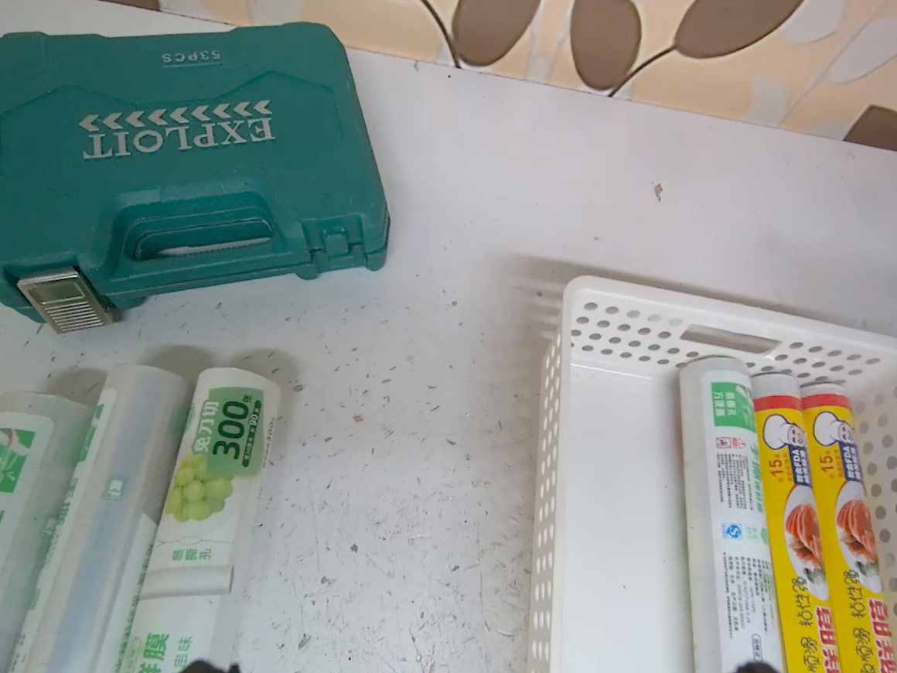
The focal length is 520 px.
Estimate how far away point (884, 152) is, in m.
0.562
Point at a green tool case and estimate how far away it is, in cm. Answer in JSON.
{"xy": [175, 159], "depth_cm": 33.6}
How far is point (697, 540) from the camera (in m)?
0.330
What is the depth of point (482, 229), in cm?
43.0
